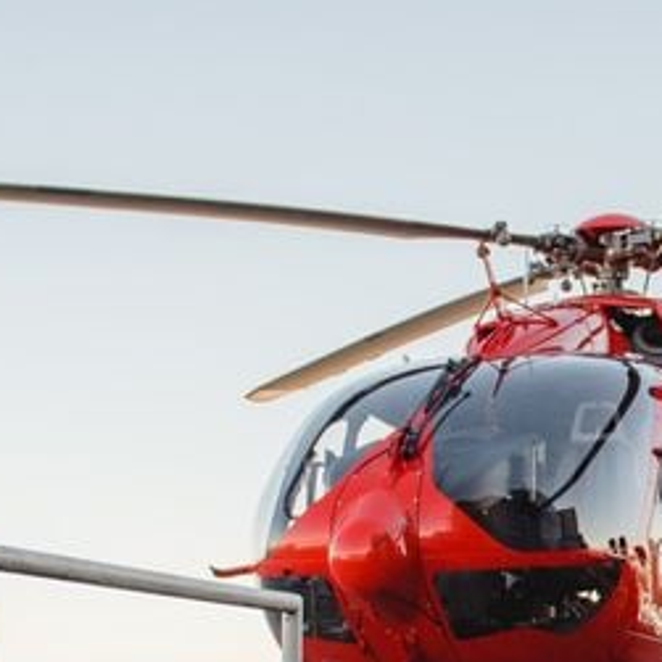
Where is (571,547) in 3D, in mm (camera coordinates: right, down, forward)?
(1097, 991, 8727)

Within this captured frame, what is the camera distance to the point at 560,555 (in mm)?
8715

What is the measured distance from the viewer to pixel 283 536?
9543 mm

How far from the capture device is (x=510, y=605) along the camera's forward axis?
28.9ft

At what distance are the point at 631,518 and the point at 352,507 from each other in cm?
132

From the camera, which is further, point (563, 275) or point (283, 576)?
point (563, 275)

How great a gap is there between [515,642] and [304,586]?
110 cm

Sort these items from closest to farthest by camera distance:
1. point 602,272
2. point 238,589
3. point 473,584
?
point 238,589 < point 473,584 < point 602,272

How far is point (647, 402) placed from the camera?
9324 millimetres

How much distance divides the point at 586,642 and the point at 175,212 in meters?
2.76

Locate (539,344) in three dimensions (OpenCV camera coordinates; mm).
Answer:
(1137, 72, 10450)

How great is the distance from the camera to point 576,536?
8742 millimetres

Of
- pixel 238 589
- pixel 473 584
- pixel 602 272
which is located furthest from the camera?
pixel 602 272

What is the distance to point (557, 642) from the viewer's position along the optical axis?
8845mm

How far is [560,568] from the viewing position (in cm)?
875

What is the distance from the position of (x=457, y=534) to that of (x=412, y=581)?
322 mm

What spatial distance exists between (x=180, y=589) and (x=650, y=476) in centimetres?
476

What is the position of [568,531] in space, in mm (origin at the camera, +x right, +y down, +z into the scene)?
(1087, 920, 8746)

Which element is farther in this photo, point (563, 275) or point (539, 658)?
point (563, 275)

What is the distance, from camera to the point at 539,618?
347 inches

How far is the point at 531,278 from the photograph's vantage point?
36.7 feet

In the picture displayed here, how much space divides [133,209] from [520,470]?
2.16m
